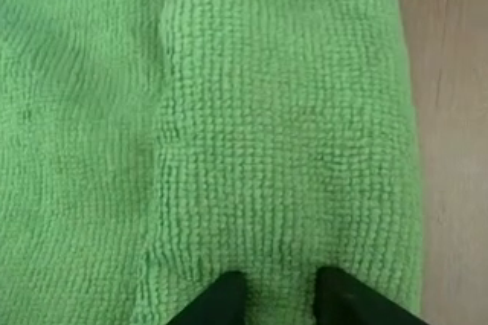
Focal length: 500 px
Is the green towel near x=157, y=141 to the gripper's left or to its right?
left
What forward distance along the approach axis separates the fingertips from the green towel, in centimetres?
2.0
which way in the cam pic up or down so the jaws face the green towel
up
